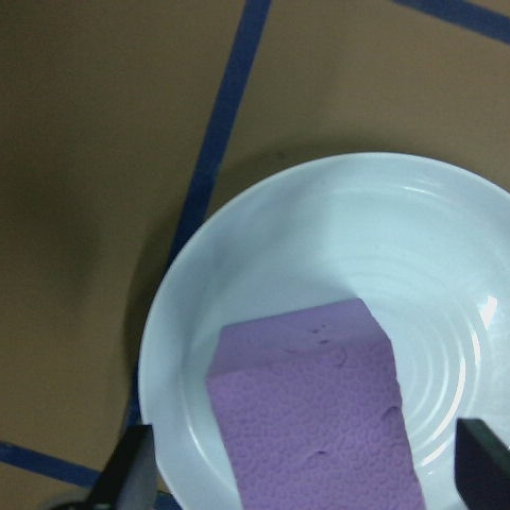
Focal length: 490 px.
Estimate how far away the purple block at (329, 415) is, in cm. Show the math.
Actual size ≈ 5.9 cm
Opposite edges: (222, 438), (400, 401)
Apparent size = sqrt((400 - 222)^2 + (438 - 401)^2) = 182 px
Depth = focal length * actual size / apparent size = 490 * 5.9 / 182 = 15.9 cm
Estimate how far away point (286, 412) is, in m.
0.161
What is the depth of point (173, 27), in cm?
21.0
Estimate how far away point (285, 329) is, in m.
0.193
